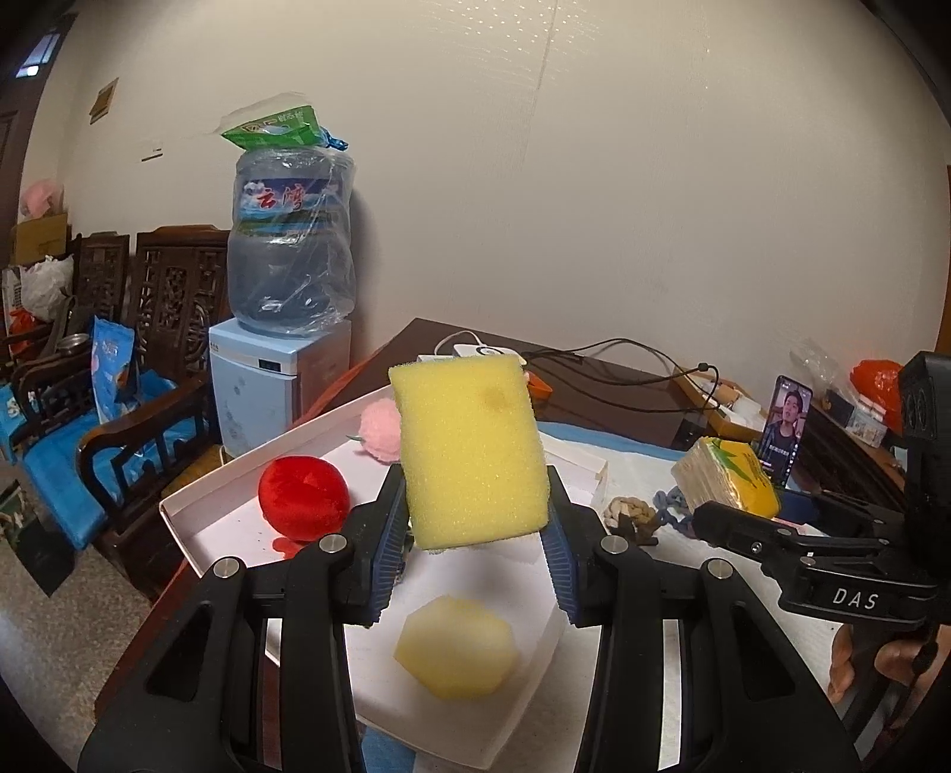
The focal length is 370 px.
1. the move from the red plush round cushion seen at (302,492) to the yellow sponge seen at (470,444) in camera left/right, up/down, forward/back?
right by 4.4 in, then up by 2.1 in, then back by 4.6 in
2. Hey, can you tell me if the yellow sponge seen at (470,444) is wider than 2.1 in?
no
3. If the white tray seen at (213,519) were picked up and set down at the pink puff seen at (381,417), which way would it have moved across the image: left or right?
right
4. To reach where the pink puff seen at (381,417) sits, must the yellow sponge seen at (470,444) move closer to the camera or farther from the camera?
farther
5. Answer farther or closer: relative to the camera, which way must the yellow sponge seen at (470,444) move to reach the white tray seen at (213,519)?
farther
